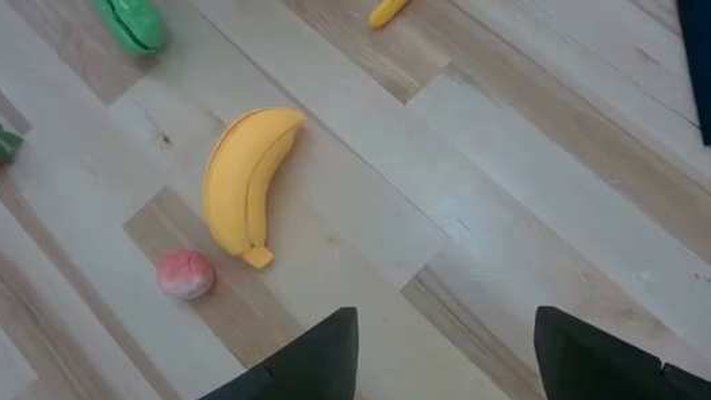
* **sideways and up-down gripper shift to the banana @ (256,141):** 9.5 centimeters left, 2.5 centimeters up.
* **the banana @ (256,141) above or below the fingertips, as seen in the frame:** Above.
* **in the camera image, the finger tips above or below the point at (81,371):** Above.
